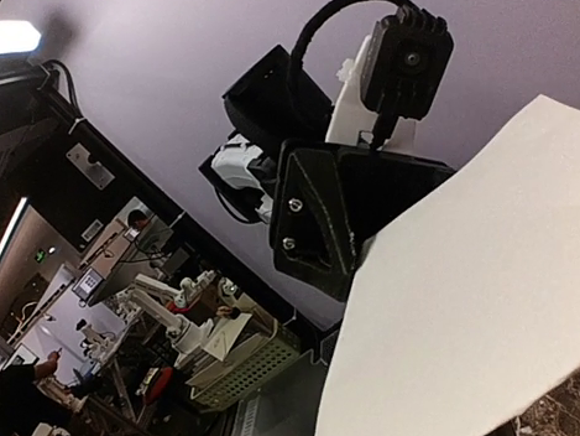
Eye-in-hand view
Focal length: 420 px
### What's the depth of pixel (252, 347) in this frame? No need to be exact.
79 cm

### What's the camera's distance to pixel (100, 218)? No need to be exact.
81 cm

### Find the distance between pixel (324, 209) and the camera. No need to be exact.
18 cm

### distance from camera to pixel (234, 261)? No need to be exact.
76 cm

